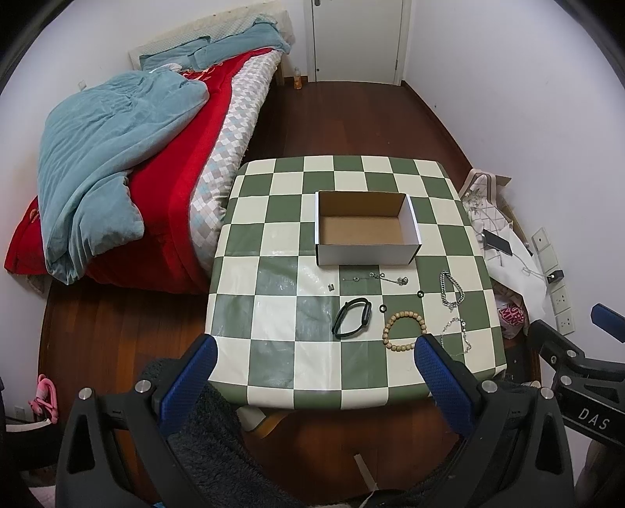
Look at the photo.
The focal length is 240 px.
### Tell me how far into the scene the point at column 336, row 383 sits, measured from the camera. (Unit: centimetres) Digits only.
34.7

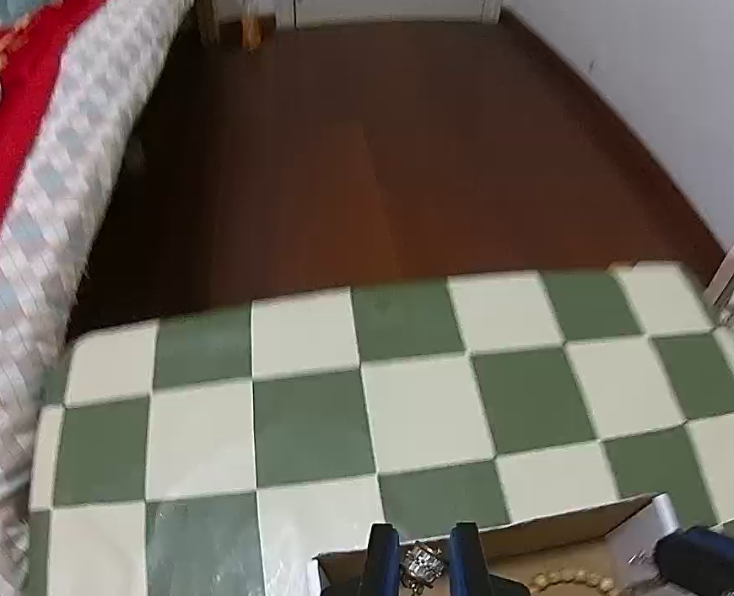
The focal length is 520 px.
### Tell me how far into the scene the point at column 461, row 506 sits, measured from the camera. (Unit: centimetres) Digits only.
28.8

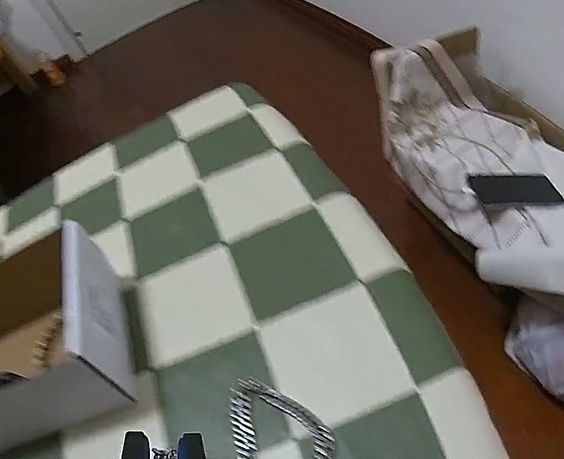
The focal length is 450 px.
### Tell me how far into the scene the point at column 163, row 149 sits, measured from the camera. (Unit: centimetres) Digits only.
45.1

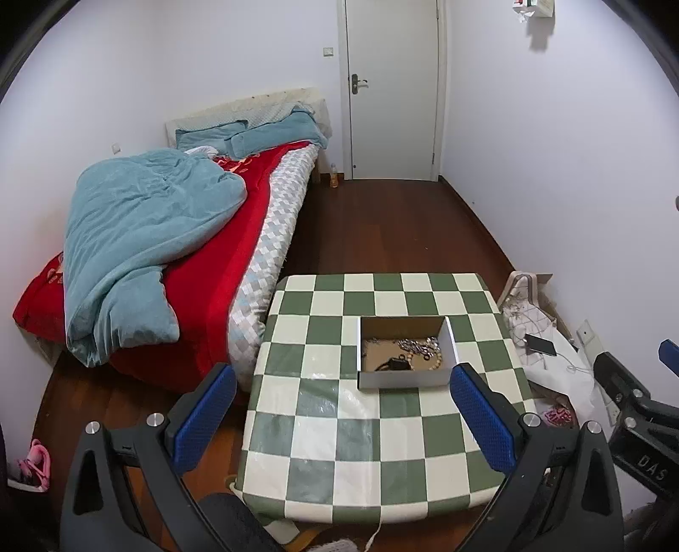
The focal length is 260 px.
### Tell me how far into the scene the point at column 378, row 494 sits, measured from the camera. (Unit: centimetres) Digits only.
31.7

